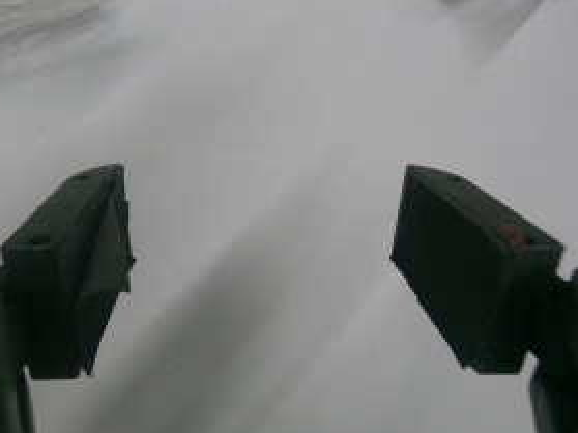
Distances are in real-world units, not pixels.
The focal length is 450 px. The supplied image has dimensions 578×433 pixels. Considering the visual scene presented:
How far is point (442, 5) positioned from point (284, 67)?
0.084 m

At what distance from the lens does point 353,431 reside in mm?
140

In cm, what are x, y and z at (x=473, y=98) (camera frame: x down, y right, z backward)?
(-4.8, 7.5, -19.4)

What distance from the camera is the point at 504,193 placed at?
18.3 cm

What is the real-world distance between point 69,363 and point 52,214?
0.027m

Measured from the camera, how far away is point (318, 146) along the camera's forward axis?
16.8 cm

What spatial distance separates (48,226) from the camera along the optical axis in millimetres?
74

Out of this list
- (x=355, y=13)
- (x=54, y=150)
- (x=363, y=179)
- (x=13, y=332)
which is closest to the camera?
(x=13, y=332)

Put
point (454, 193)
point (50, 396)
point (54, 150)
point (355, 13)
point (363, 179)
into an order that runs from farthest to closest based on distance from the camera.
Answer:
point (355, 13) > point (363, 179) > point (54, 150) > point (50, 396) > point (454, 193)

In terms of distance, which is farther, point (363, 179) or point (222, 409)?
point (363, 179)

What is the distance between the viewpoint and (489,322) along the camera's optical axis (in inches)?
3.30

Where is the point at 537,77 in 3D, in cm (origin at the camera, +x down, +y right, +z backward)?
(-6.0, 10.7, -20.7)

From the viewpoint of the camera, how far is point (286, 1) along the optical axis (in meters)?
0.185

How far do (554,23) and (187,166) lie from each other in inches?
7.27

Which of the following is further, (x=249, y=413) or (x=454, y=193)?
(x=249, y=413)

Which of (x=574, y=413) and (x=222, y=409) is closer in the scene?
(x=574, y=413)

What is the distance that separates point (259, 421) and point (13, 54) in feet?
0.480

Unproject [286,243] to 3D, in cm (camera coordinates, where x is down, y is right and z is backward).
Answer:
(0.9, -0.1, -15.3)

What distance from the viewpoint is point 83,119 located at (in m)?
0.146

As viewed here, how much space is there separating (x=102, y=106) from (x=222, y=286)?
0.075 meters

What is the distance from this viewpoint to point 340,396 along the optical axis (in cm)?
14.2

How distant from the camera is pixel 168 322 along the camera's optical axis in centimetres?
13.4

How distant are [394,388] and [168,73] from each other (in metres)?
0.133
